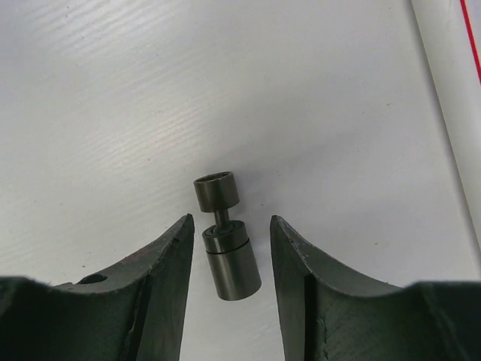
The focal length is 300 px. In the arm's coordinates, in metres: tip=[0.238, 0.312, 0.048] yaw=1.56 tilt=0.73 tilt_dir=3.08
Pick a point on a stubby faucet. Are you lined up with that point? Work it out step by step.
Stubby faucet: at (228, 256)
Where the gripper would land if lowered straight down: (231, 213)
Error right in the image ≈ -0.003 m
Error up in the image ≈ -0.022 m
Image right, in the arm's axes = (cos(yaw), sin(yaw)) = (cos(1.56), sin(1.56)) = (0.011, 1.000)
Image up, in the arm's axes = (-sin(yaw), cos(yaw)) = (-1.000, 0.011)
Move = error right × image right + error up × image up = -0.003 × (0.011, 1.000) + (-0.022) × (-1.000, 0.011) = (0.022, -0.003) m
Target = tip + move = (0.238, 0.312) + (0.022, -0.003) = (0.260, 0.309) m
Distance to move = √(0.022² + (-0.003)²) = 0.022 m
Lined up (within 0.02 m)? 0.022 ≥ 0.02, so no
